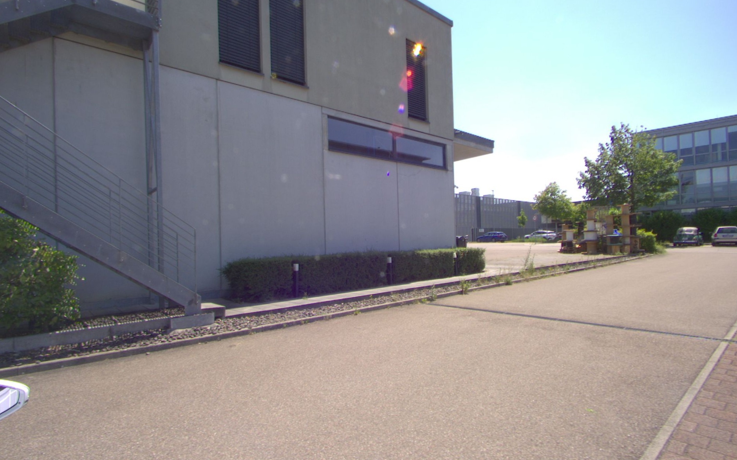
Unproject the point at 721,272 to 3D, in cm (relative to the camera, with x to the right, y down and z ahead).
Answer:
(1202, 140, 1301)

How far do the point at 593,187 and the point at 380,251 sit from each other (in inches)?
1229

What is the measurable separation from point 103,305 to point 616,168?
136ft

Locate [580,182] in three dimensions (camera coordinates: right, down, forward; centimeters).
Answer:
(1997, -428, 3618)

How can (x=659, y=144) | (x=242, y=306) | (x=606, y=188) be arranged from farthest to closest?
(x=659, y=144) > (x=606, y=188) > (x=242, y=306)

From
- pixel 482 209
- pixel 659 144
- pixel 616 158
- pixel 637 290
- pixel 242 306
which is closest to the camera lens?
pixel 242 306

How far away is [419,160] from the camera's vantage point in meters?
15.5

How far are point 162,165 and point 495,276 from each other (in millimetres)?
9538

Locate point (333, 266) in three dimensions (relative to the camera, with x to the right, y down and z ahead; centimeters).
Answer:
(-84, 84, 925)

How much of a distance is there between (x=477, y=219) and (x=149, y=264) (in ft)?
249

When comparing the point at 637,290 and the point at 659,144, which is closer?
the point at 637,290

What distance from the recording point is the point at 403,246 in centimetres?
1260

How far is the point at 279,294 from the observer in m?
8.49

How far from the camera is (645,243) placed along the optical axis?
77.5 feet

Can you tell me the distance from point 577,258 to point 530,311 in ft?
49.3

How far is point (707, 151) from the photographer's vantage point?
3733 cm

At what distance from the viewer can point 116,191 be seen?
20.9ft

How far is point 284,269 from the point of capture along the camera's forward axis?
8369mm

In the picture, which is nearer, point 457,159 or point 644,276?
point 644,276

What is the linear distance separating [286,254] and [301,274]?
1.25m

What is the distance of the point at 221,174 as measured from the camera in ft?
28.9

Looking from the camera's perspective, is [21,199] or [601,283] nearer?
[21,199]

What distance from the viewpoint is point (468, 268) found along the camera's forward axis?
13.0 metres
